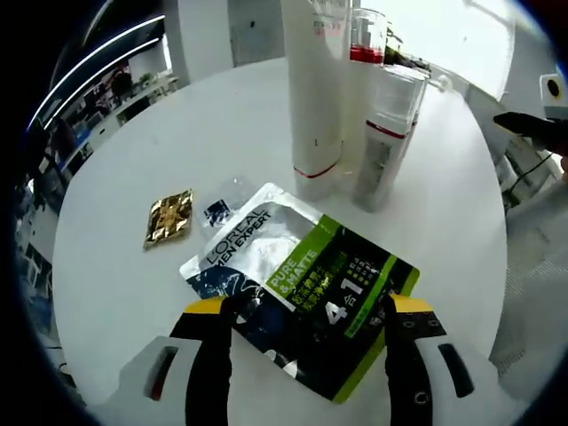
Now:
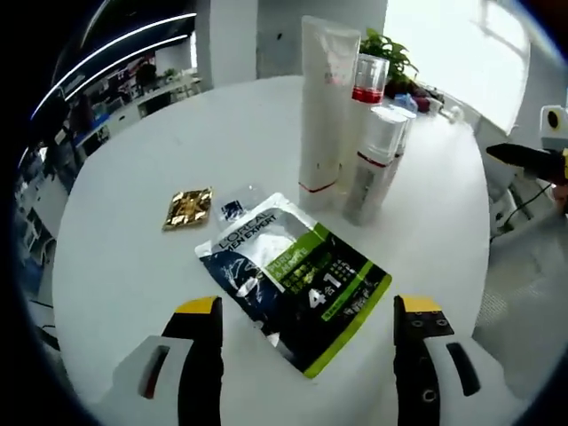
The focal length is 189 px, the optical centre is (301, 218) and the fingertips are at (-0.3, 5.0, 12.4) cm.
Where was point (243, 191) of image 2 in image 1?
[227, 187]
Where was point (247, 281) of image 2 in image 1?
[246, 304]
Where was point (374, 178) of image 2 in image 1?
[390, 153]
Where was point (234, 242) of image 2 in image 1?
[224, 254]
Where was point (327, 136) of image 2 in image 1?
[324, 106]
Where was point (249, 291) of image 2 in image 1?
[251, 316]
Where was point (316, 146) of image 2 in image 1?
[311, 121]
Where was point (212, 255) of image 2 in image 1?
[201, 273]
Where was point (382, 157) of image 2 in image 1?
[400, 125]
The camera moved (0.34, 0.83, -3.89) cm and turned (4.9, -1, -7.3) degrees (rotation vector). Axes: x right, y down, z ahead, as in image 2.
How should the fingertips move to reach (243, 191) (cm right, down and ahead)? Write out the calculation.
Match in image 1: (227, 187)
Lens distortion: small
Corrected for the turn = (227, 187) rotated by (-4.9, 1, 7.3) degrees = (235, 195)
Shift in x = 235 − 243 = -8 px, too small to triangulate
Estimated depth ≈ 22.7 cm
Right of the camera ≈ -7.3 cm
Down from the camera ≈ -3.4 cm
Offset = (right, down, depth) − fingertips = (-7.3, -3.4, 22.7) − (-0.3, 5.0, 12.4) = (-7.0, -8.4, 10.3) cm
Between the fingers? no
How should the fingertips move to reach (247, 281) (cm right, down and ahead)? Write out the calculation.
Match in image 1: (246, 304)
Lens distortion: small
Corrected for the turn = (246, 304) rotated by (-4.9, 1, 7.3) degrees = (235, 316)
Shift in y = 316 − 281 = 35 px
Pixels from centre = 316 − 218 = 98 px
Depth = (focal length × move down − pixels from centre × move ahead) / shift = (189 × 0.83 − 98 × (-3.89)) / 35 = (156.87 − (-381.22)) / 35 = 538.09 / 35 = 15.4 cm
Right of the camera ≈ -4.8 cm
Down from the camera ≈ 5.5 cm
Offset = (right, down, depth) − fingertips = (-4.8, 5.5, 15.4) − (-0.3, 5.0, 12.4) = (-4.5, 0.5, 3.0) cm
Between the fingers? no
